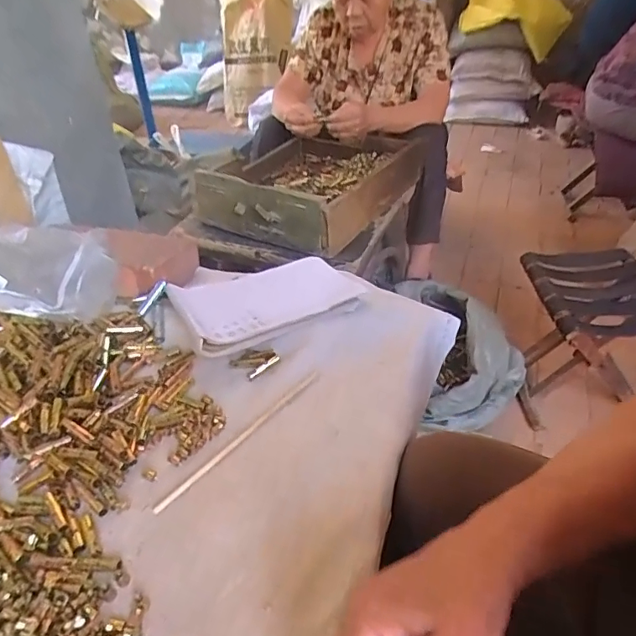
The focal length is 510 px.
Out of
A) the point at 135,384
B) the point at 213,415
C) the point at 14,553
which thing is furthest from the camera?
the point at 135,384

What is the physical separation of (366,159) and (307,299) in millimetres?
773

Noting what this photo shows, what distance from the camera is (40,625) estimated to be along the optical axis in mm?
333

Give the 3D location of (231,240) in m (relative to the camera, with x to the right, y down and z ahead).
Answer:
(-0.179, -0.161, 1.057)

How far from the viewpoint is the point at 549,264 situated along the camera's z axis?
116.2 cm

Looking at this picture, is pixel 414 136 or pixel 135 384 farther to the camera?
pixel 414 136

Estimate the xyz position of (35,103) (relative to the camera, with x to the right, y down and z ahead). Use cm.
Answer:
(-40.7, -30.9, 73.4)

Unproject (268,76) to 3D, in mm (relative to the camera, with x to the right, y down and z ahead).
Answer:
(-246, -1187, 2502)

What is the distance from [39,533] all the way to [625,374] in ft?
4.10

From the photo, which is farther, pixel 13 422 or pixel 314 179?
pixel 314 179

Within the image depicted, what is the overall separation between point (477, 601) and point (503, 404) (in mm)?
995

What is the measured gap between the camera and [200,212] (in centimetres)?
107.7

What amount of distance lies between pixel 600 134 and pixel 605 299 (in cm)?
89.3

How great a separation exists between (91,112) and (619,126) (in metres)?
1.59

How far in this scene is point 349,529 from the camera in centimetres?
37.7

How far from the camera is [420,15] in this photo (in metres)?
1.33

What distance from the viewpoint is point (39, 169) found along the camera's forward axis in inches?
27.73

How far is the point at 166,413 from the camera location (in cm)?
49.2

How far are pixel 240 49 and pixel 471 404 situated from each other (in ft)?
6.83

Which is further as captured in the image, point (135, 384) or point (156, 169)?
point (156, 169)

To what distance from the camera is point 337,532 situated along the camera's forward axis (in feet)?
1.23

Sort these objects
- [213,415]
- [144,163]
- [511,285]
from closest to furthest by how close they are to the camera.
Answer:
1. [213,415]
2. [144,163]
3. [511,285]

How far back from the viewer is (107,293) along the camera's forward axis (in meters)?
0.61
